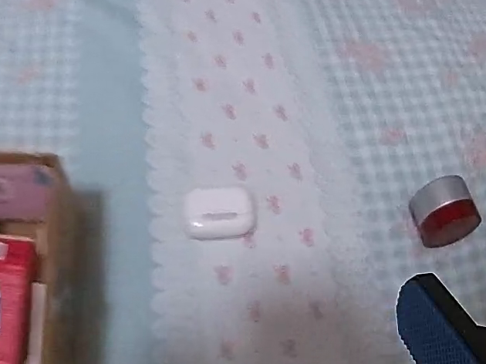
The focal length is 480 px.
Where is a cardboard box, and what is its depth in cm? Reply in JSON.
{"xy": [56, 283], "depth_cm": 27.4}
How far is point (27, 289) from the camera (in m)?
0.307
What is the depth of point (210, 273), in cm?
35.6
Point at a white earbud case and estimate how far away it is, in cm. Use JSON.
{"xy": [220, 213], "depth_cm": 37.1}
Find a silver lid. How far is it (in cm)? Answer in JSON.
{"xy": [438, 196], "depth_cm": 34.6}
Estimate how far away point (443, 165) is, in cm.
40.9
